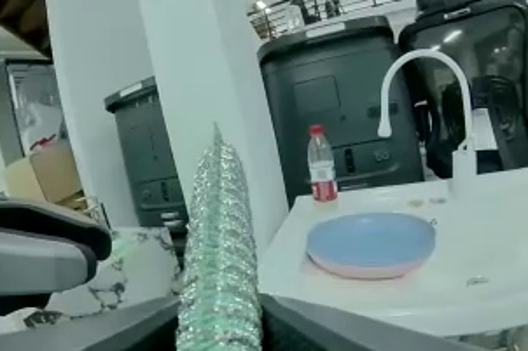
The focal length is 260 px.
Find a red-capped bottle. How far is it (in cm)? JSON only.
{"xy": [320, 166], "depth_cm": 63.6}
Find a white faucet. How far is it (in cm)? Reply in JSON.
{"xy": [465, 165], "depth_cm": 48.9}
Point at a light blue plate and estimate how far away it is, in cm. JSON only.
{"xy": [371, 240], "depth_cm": 50.7}
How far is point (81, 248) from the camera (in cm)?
12.7
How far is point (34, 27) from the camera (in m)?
2.19
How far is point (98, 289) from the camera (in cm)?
53.3
